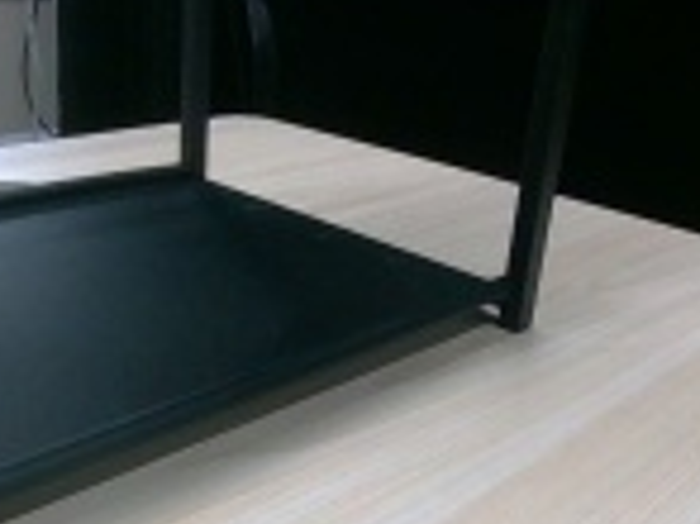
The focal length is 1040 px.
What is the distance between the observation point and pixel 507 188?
1.916ft

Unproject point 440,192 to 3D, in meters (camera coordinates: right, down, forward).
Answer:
(0.049, -0.036, 0.558)

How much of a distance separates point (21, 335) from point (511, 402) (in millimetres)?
158

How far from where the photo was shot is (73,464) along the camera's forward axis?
257mm

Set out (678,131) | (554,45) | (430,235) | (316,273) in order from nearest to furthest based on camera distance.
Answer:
(554,45) < (316,273) < (430,235) < (678,131)

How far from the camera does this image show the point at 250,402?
301mm

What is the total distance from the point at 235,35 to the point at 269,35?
82 mm

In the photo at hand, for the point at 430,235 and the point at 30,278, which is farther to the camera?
the point at 430,235

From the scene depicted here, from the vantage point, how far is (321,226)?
1.502 ft

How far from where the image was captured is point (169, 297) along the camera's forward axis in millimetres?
371

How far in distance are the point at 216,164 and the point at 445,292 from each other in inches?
9.17

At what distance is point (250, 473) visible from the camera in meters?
0.28

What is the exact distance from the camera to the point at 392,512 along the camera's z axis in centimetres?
26.2

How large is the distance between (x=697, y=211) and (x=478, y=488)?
87.5 cm

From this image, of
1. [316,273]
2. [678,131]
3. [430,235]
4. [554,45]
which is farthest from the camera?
[678,131]

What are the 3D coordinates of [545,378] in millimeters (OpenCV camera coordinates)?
(67, 40, 348)

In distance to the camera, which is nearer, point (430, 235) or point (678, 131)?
point (430, 235)

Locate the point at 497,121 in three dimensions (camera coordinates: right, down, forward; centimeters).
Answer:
(17.3, -16.1, 121.9)

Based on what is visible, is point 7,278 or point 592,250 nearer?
point 7,278

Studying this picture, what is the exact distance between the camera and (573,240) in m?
0.51

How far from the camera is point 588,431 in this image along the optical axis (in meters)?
0.31

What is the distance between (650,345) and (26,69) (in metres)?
1.67

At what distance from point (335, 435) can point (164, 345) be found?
6.6 cm
